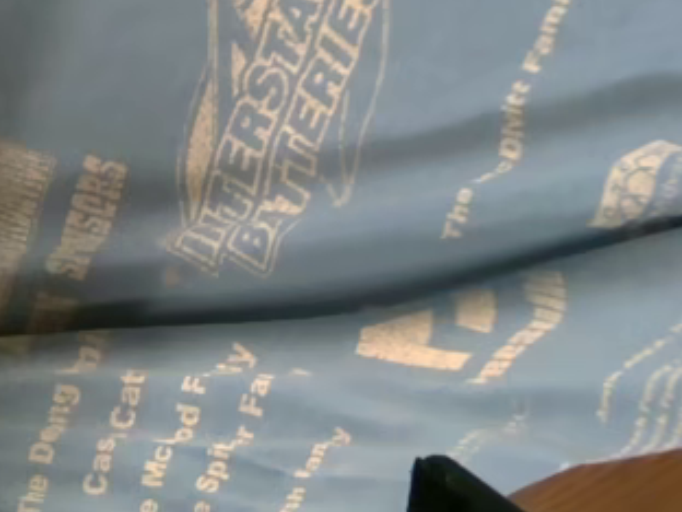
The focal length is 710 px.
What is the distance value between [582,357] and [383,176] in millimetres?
126

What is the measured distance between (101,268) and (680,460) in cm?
28.6

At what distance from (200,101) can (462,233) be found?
0.10 metres

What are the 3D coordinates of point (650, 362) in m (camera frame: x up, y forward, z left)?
(-0.043, 0.320, -0.123)

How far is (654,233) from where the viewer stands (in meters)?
0.29

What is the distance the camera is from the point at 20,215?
0.19 metres

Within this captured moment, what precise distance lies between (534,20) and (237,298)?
4.95 inches

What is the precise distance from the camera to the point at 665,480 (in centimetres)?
36.5

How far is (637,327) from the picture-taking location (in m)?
0.31

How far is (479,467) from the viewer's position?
313mm

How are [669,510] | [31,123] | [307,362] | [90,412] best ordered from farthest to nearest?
[669,510] → [307,362] → [90,412] → [31,123]

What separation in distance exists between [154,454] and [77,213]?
0.316 feet

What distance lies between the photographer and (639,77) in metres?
0.25

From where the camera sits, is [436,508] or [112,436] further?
[112,436]

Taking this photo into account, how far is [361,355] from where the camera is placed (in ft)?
0.86

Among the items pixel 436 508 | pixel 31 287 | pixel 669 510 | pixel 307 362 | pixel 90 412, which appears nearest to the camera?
pixel 436 508

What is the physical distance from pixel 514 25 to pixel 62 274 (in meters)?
0.16

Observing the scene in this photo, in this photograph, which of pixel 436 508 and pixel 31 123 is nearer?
pixel 436 508

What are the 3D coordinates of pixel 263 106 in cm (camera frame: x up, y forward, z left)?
(4.4, 20.5, 2.3)

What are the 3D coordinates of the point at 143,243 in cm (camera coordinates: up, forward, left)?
(0.4, 20.9, 6.0)

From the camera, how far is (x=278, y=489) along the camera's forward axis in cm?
27.5

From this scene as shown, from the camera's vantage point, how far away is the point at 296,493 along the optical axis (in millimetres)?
280

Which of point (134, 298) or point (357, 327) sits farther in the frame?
point (357, 327)
